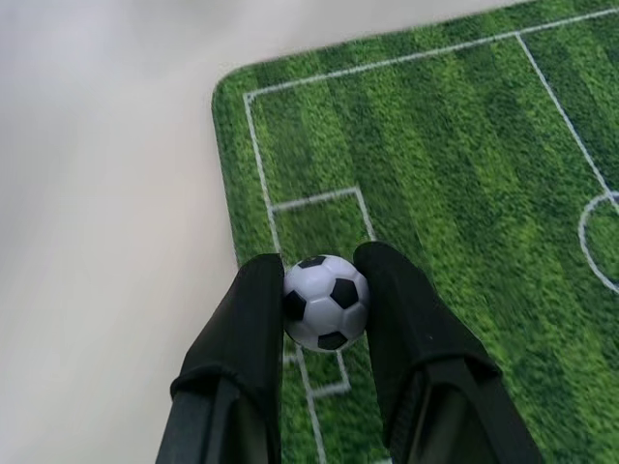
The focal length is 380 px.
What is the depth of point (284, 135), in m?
0.14
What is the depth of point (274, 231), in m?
0.13
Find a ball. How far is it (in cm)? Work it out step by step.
Position in the image: (325, 302)
Opposite edges: (326, 255), (326, 352)
Size in the image = 352 - 255 = 97 px
Physical size ≈ 2.2 cm
Depth = focal length * physical size / size in the image = 380 * 2.2 / 97 = 8.6 cm
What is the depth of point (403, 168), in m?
0.13
